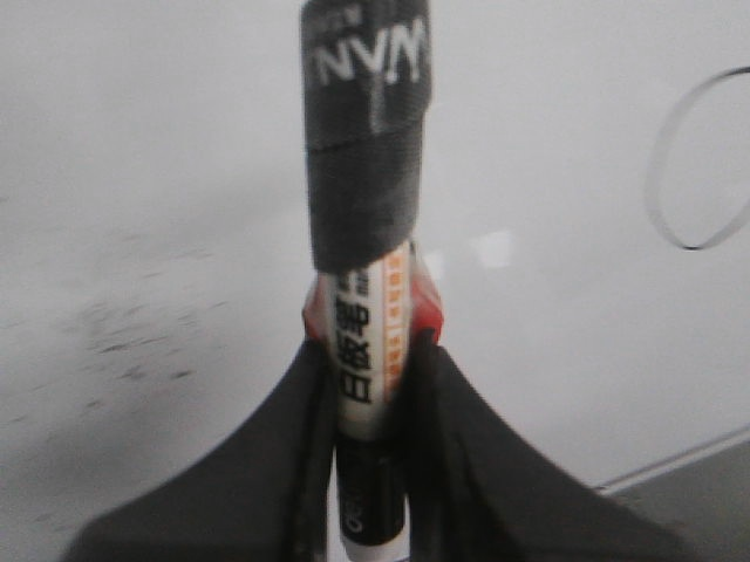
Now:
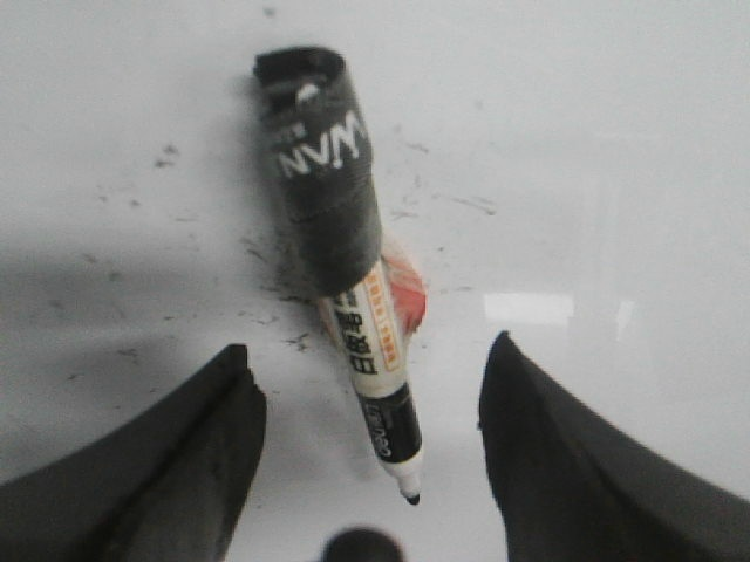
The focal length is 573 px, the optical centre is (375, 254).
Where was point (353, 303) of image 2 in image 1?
moved
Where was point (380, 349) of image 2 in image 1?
moved
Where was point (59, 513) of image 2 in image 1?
on the gripper
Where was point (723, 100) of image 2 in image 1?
hidden
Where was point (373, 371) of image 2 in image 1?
moved
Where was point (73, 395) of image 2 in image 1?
out of view
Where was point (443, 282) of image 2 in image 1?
[207, 302]
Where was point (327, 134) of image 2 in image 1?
moved
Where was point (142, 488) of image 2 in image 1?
on the gripper
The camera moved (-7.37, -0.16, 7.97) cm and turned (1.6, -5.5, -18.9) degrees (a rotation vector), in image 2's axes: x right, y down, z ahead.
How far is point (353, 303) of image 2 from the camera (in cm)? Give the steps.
In image 1: it moved, so can't triangulate
Depth by eye ~ 14.3 cm
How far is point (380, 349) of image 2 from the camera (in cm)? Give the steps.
In image 1: it moved, so can't triangulate
Depth by eye ~ 15.3 cm
